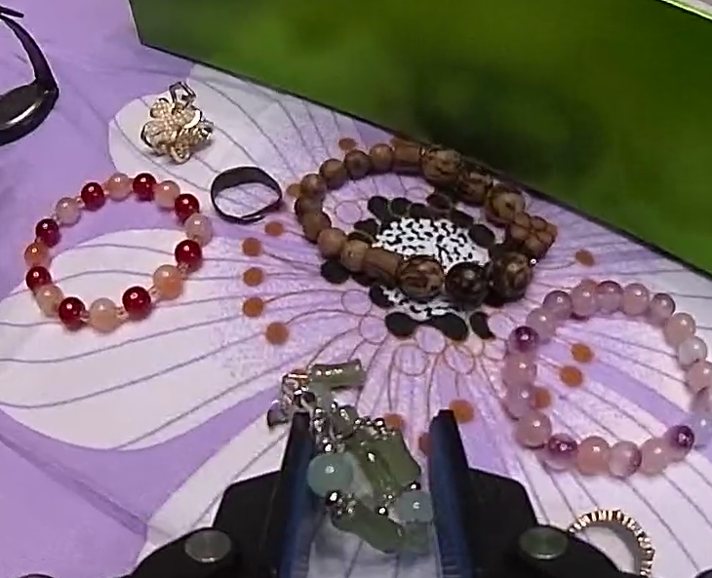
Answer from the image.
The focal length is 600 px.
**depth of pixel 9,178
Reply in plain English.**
In camera coordinates, pixel 9,178 has a depth of 192mm.

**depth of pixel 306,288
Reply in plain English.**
In camera coordinates, pixel 306,288 has a depth of 157mm.

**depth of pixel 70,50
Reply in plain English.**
In camera coordinates, pixel 70,50 has a depth of 245mm.

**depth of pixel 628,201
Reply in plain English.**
In camera coordinates, pixel 628,201 has a depth of 154mm.

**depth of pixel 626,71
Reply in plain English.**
In camera coordinates, pixel 626,71 has a depth of 126mm.

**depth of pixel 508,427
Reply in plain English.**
In camera coordinates, pixel 508,427 has a depth of 131mm.

